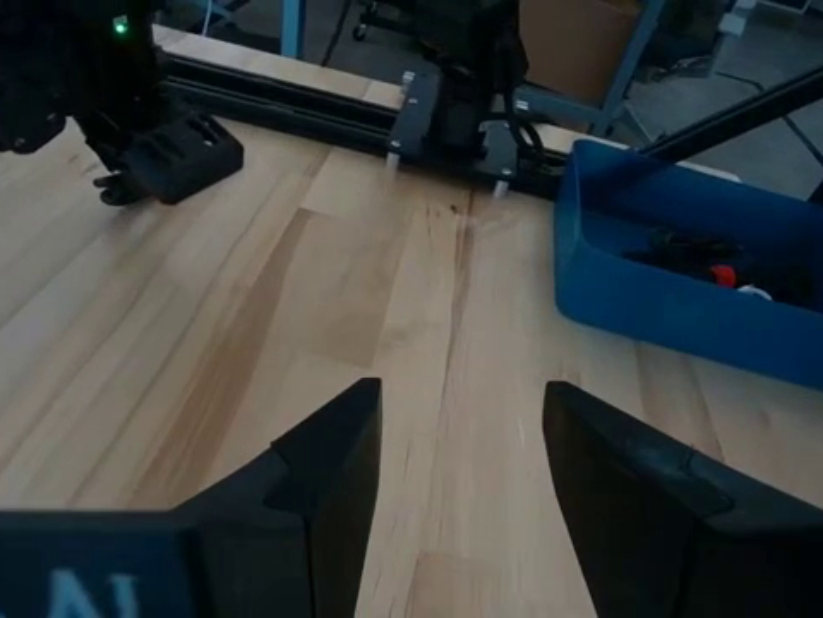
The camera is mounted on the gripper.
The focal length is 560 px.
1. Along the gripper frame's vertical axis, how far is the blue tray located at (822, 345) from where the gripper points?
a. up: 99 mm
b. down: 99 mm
b
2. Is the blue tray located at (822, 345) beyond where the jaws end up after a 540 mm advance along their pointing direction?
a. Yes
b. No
b
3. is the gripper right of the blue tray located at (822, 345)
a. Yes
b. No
b
